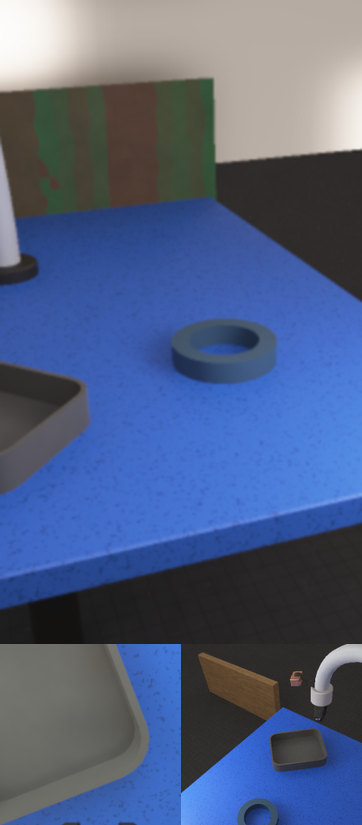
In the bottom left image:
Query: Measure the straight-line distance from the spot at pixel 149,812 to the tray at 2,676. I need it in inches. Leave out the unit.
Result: 6.1
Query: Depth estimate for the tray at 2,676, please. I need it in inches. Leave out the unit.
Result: 9.5
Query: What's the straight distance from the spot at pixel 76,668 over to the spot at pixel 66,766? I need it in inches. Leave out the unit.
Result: 3.0
